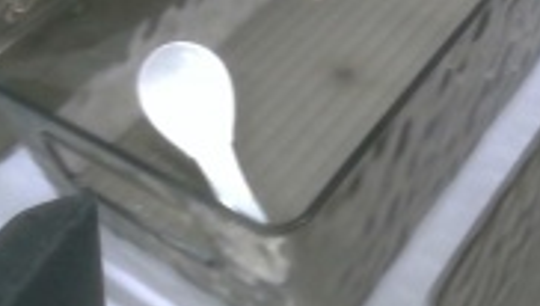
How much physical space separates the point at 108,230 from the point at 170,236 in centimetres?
6.5

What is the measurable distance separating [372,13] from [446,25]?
0.131 ft

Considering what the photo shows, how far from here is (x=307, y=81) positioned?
1.043ft

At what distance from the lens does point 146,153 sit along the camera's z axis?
1.001 ft

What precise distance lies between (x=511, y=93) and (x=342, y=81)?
0.255 ft

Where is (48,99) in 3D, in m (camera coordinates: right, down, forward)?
(-0.093, -0.022, 0.274)

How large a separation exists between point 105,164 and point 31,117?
3.5cm

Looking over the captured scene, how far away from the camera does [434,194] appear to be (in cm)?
25.2

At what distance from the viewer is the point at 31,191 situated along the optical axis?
0.996 ft

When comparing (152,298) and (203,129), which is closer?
(152,298)

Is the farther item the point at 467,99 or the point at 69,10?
the point at 69,10

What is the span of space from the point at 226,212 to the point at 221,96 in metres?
0.130

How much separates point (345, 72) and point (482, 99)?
0.080 m

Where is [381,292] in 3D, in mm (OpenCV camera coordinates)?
(41, 52, 235)

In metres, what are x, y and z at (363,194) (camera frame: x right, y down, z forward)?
(0.028, 0.013, 0.193)

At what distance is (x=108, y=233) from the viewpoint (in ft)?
0.909

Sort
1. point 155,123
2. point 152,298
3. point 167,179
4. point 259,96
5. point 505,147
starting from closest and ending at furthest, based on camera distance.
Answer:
1. point 167,179
2. point 152,298
3. point 505,147
4. point 155,123
5. point 259,96

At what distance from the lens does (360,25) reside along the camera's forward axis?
0.340m

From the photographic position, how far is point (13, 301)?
6.6cm

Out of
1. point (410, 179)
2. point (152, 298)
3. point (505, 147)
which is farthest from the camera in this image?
point (505, 147)

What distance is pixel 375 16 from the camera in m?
0.343

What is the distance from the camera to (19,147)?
0.325 metres

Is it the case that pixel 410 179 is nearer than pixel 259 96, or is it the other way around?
pixel 410 179
